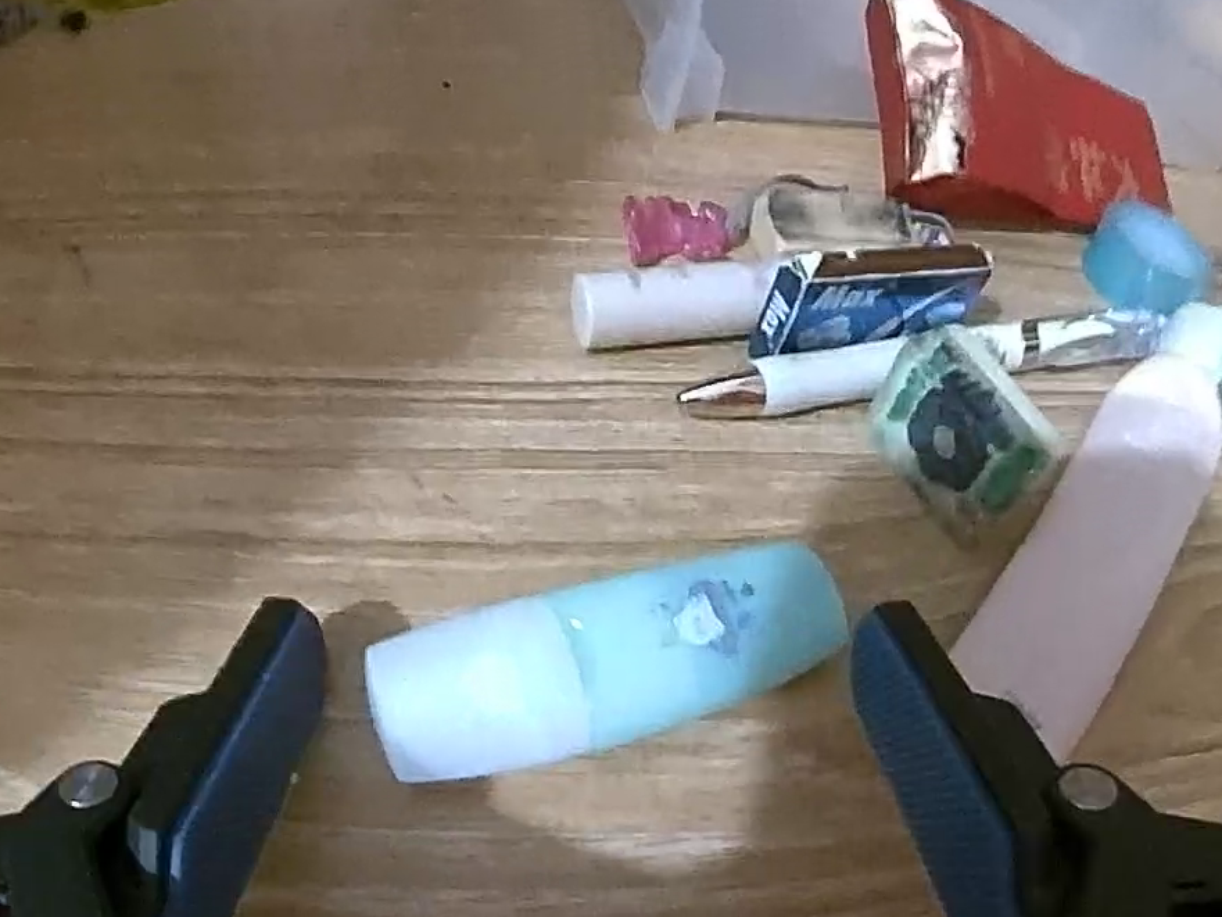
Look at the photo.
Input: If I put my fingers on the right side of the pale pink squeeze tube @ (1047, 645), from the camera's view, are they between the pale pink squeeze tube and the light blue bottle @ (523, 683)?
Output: no
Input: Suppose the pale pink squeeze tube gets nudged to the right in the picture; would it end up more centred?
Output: no
